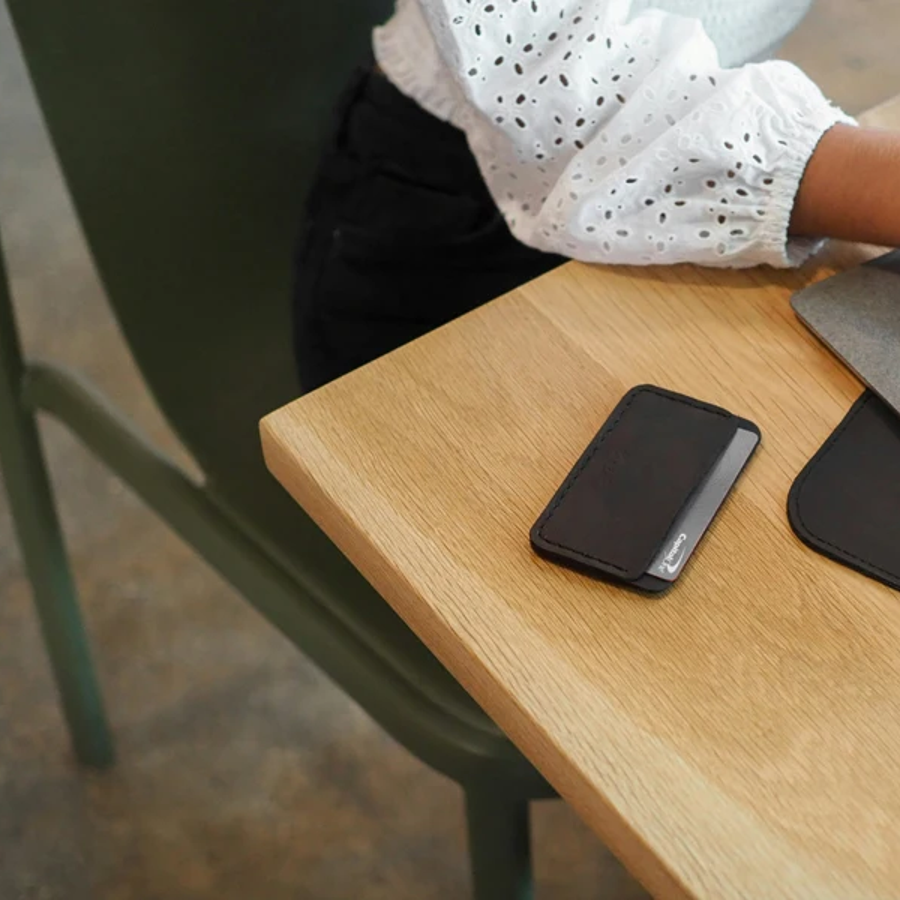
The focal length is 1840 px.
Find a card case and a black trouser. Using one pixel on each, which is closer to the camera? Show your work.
Card case: at (633, 486), depth ≈ 74.0 cm
Black trouser: at (395, 234), depth ≈ 100.1 cm
Compare the depths: 74.0 < 100.1
Answer: card case
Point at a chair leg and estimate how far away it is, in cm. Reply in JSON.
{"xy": [51, 581], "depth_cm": 122.9}
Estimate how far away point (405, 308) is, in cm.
102.2
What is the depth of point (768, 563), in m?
0.721
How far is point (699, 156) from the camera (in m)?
0.817
